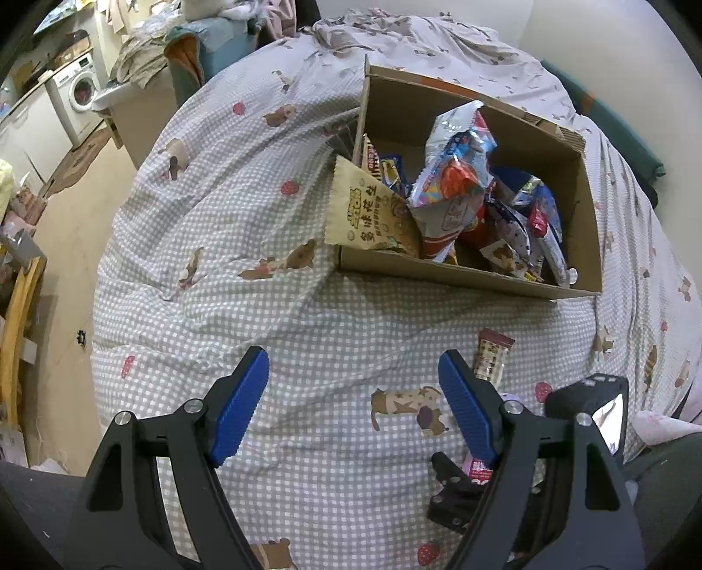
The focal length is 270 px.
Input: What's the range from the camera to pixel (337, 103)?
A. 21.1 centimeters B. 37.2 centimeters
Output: B
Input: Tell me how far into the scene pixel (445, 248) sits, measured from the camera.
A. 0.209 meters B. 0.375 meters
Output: A
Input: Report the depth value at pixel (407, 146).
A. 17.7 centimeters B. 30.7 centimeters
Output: B
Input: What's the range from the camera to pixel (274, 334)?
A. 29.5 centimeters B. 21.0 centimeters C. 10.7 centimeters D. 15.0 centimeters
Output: B
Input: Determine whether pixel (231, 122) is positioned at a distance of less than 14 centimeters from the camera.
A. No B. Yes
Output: A
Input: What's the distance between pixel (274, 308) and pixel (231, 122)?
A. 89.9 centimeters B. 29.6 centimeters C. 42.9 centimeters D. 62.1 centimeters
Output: B
